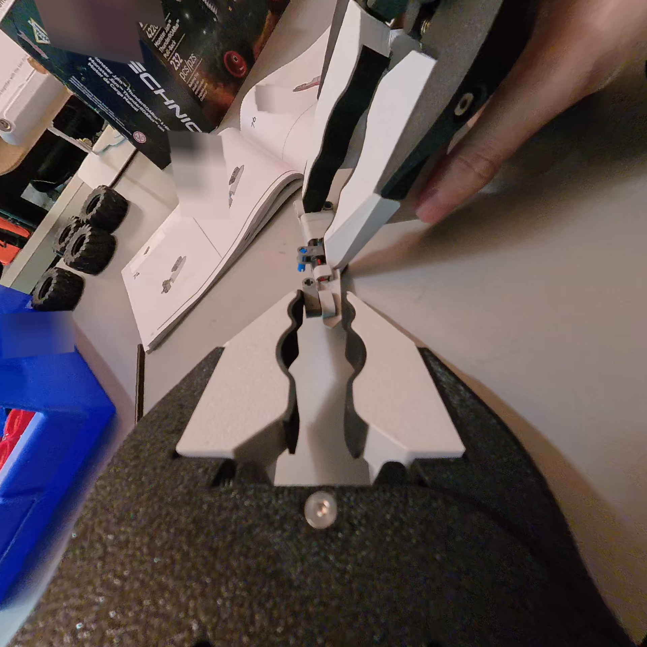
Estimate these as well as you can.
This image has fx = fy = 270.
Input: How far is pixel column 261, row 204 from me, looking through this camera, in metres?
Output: 0.202 m.
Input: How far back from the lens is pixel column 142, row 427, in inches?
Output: 2.7 in.
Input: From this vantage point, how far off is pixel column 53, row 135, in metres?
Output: 1.211 m.
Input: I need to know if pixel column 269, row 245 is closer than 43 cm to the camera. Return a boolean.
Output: True
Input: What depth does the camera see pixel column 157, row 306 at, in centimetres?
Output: 24.2 cm.
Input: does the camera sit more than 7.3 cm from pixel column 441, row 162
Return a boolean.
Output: True
